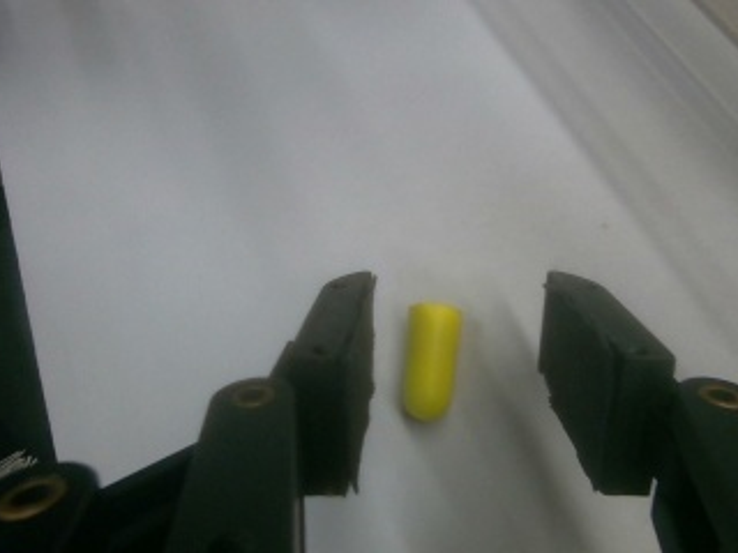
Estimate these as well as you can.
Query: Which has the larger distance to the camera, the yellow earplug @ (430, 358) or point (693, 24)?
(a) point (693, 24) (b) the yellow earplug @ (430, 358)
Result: a
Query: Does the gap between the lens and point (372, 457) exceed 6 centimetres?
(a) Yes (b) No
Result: a
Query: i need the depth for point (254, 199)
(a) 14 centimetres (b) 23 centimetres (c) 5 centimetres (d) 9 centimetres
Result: a
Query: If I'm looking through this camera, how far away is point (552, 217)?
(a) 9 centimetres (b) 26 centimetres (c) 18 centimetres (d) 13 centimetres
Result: d
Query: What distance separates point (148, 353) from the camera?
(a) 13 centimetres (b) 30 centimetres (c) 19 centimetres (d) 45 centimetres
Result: a
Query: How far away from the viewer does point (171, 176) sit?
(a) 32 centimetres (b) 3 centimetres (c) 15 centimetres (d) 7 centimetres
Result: c
